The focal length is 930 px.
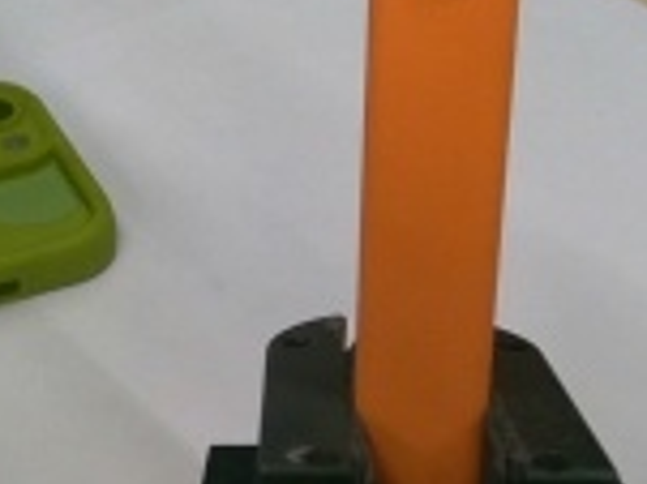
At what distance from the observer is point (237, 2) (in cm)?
34.5

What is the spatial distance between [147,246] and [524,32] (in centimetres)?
18.3

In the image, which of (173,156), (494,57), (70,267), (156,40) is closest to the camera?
(494,57)

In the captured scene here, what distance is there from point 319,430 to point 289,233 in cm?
17.6

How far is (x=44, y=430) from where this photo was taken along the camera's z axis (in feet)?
0.644

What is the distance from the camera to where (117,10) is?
330 millimetres

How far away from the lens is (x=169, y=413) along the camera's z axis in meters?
0.204

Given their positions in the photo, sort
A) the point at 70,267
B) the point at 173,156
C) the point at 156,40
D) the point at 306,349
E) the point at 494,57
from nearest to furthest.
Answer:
1. the point at 494,57
2. the point at 306,349
3. the point at 70,267
4. the point at 173,156
5. the point at 156,40

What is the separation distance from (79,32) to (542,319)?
0.181 metres

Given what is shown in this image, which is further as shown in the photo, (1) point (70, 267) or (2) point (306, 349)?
(1) point (70, 267)

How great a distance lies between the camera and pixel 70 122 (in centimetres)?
27.9

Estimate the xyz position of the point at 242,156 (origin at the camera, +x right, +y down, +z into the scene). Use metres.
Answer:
(-0.024, -0.025, 0.277)

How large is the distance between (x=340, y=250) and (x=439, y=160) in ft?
0.576

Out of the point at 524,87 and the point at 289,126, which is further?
the point at 524,87

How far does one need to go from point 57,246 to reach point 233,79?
10.6 cm

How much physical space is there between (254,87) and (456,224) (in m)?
0.234

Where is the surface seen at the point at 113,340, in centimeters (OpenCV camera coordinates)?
(-5.0, 2.3, 21.8)

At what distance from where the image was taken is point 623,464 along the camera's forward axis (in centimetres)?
21.0

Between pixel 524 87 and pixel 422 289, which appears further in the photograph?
pixel 524 87

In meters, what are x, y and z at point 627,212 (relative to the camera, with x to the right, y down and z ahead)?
(0.090, -0.009, 0.281)

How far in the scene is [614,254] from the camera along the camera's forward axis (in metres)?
0.266

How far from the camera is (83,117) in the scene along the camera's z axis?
0.281 meters

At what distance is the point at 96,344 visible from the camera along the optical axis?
21.6 centimetres
